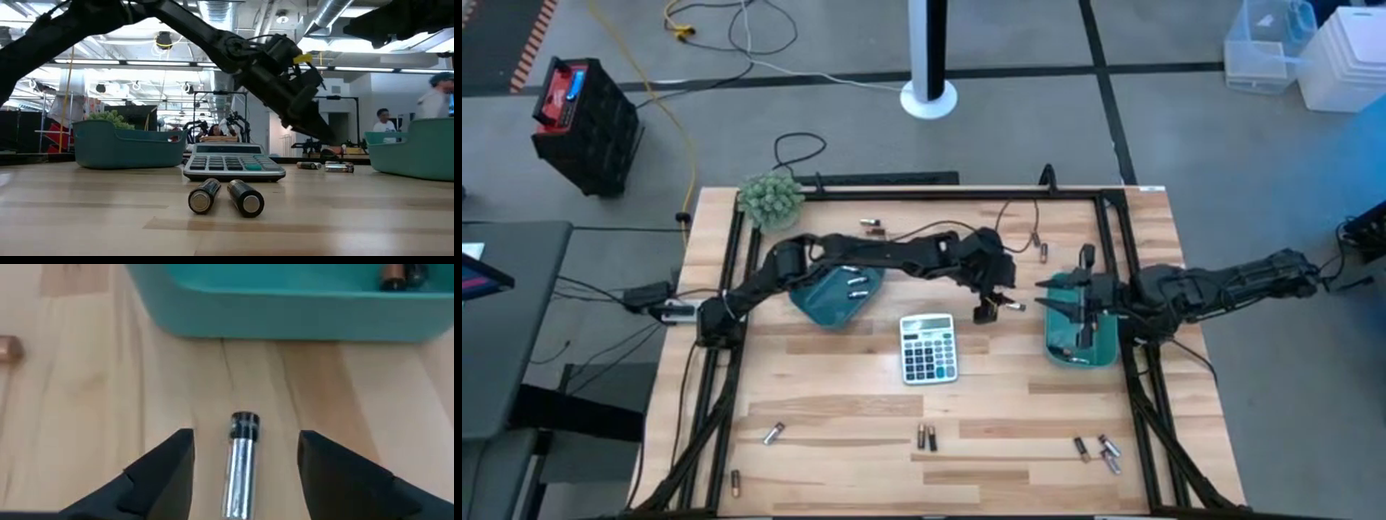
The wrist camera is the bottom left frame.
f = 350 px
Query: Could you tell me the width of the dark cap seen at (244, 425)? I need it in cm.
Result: About 1.4 cm.
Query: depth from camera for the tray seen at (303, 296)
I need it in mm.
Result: About 154 mm.
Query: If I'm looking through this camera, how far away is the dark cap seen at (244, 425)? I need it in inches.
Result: About 6.6 in.
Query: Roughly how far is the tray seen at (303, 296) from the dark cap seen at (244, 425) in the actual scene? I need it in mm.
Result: About 65 mm.
